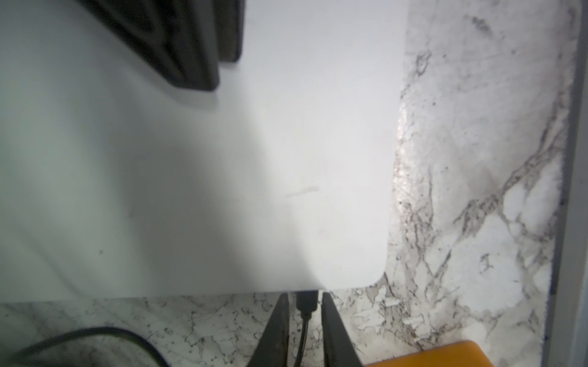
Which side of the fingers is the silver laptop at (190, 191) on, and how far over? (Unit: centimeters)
Left by 4.0 centimeters.
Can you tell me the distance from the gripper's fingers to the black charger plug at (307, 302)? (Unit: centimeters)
0.3 centimeters.
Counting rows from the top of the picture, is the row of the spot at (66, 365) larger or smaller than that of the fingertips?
Larger.
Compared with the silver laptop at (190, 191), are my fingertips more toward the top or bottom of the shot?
Bottom.
